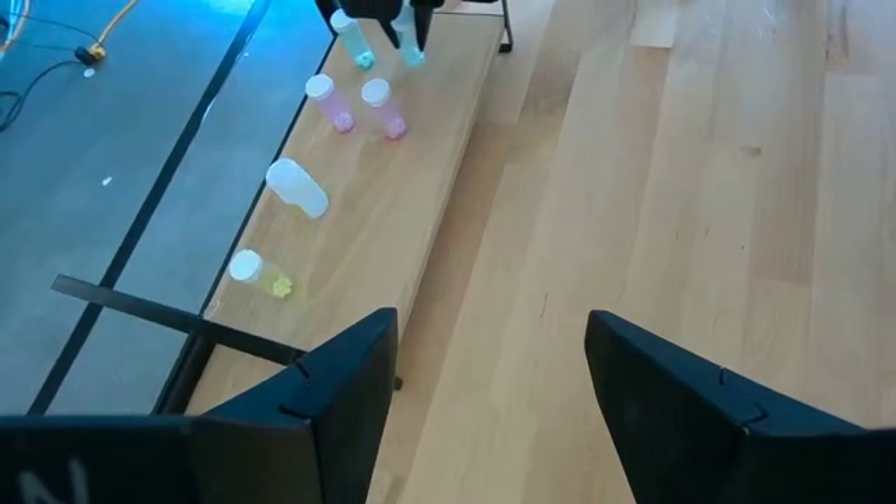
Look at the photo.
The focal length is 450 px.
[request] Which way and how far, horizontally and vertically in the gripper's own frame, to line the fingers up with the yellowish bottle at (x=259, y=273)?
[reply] left: 17.1cm and down: 8.7cm
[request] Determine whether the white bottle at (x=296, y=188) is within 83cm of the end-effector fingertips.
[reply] yes
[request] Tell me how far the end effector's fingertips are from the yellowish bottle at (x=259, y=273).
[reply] approximately 31.6cm
